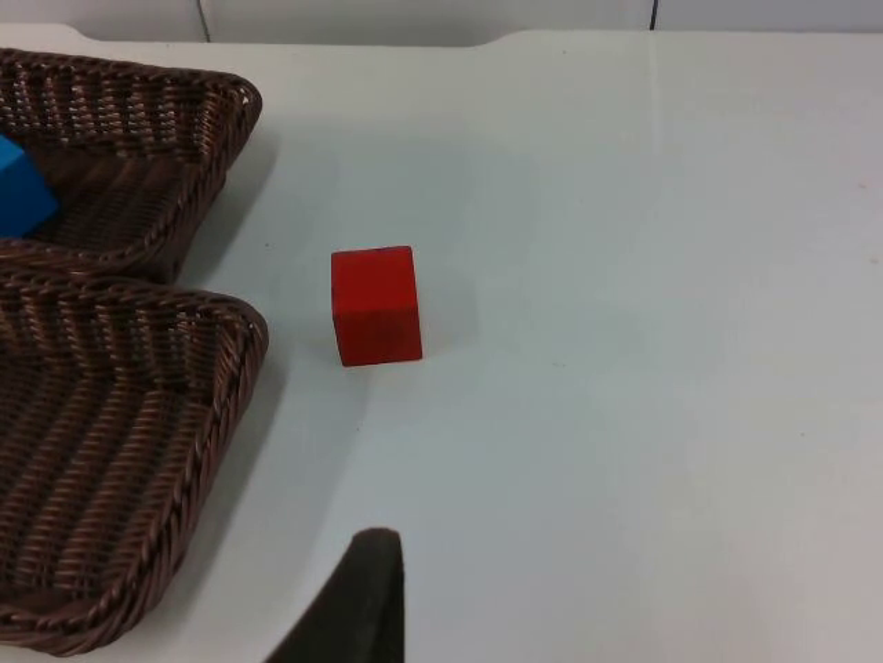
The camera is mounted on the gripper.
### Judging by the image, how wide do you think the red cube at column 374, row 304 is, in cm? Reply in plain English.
Measured across, the red cube at column 374, row 304 comes to 4.6 centimetres.

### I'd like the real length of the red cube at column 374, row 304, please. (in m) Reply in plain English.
The actual length of the red cube at column 374, row 304 is close to 0.067 metres.

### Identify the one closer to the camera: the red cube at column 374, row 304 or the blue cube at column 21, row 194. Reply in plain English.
For the red cube at column 374, row 304 versus the blue cube at column 21, row 194, closer to the camera is the red cube.

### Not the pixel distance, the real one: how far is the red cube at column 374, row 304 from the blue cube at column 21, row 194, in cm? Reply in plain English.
In the real scene, the red cube at column 374, row 304 and the blue cube at column 21, row 194 are separated by 26.0 centimetres, point to point.

